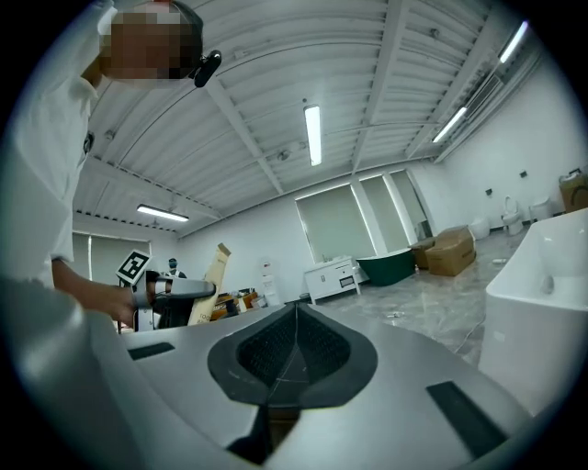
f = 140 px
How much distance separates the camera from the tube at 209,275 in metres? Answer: 0.23 metres
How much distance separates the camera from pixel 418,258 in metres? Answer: 2.38 metres
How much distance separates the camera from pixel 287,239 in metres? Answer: 3.51 metres
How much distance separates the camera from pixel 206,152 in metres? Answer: 1.72 metres
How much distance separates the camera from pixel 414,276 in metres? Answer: 2.22 metres
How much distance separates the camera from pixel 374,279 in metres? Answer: 2.64 metres
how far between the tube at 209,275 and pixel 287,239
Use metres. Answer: 3.28 metres
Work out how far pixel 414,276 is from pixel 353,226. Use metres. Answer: 1.82 metres
